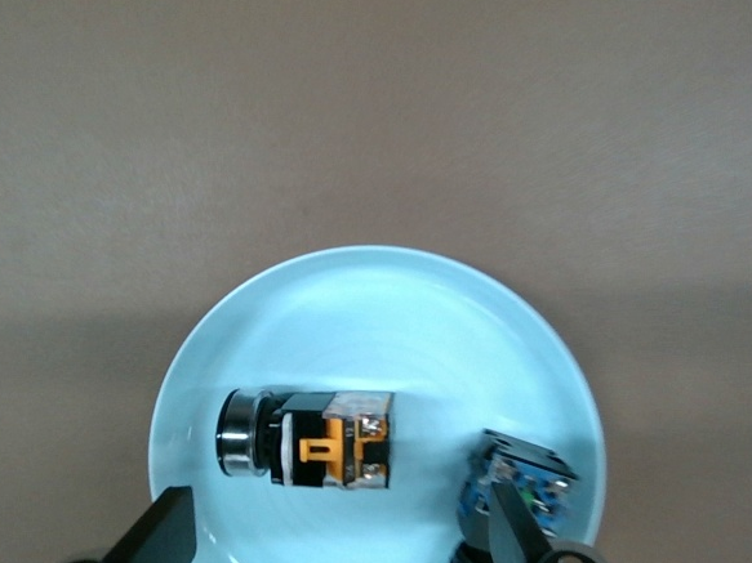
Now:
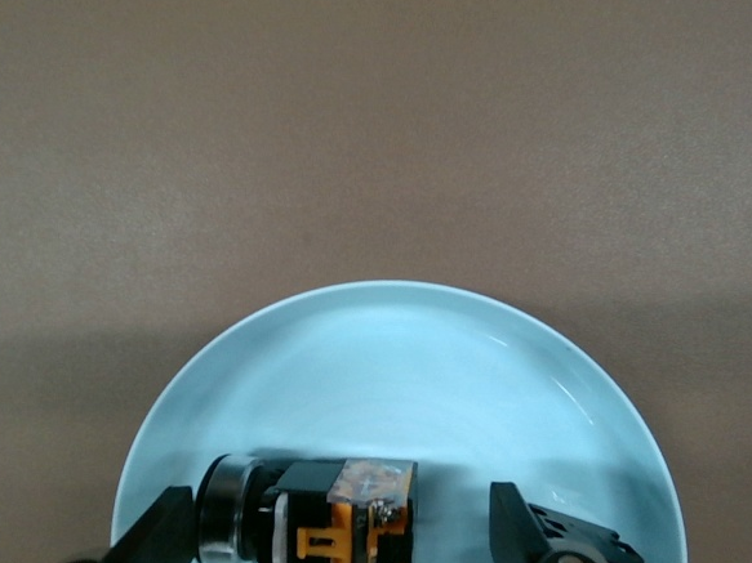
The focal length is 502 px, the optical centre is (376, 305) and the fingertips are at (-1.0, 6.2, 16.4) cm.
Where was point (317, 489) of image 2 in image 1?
[314, 409]
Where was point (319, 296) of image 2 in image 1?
[315, 259]
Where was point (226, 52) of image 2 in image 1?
[237, 51]
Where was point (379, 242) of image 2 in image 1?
[366, 215]
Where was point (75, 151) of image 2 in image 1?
[110, 134]
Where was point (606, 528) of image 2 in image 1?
[545, 448]
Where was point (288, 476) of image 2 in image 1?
[290, 402]
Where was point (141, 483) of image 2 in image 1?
[170, 413]
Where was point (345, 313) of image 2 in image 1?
[337, 272]
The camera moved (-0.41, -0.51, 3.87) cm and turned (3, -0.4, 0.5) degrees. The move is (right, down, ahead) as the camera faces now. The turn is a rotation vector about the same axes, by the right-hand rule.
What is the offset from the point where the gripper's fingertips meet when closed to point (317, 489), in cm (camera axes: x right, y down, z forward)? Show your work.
Same point in image 1: (314, 409)
Lens distortion: small
Without the rotation = (314, 409) rotated by (-3, 0.4, -0.5) degrees = (318, 437)
Parallax in y = 437 − 489 = -52 px
Pixels from centre = 437 − 305 = 132 px
Depth = (focal length × move down − pixels from centre × move ahead) / parallax = (502 × (-0.51) − 132 × 3.87) / (-52) = (-256.02 − 510.84) / (-52) = -766.86 / (-52) = 14.7 cm
Right of the camera = (x − centre x) × depth / focal length = (317 − 376) × 14.7 / 502 = -1.7 cm
Down from the camera = (y − centre y) × depth / focal length = (489 − 305) × 14.7 / 502 = 5.4 cm
Offset = (right, down, depth) − fingertips = (-1.7, 5.4, 14.7) − (-1.0, 6.2, 16.4) = (-0.7, -0.8, -1.7) cm
Is that point where the fingertips would close? yes
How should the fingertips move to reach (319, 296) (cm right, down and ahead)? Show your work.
Same point in image 1: (315, 259)
Lens distortion: small, but there's too little parallax to triangulate reliably
Depth by eye ≈ 16.2 cm
Right of the camera = (x − centre x) × depth / focal length = (319 − 376) × 16.2 / 502 = -1.8 cm
Down from the camera = (y − centre y) × depth / focal length = (296 − 305) × 16.2 / 502 = -0.3 cm
Offset = (right, down, depth) − fingertips = (-1.8, -0.3, 16.2) − (-1.0, 6.2, 16.4) = (-0.8, -6.5, -0.2) cm
Is that point where the fingertips would close? no
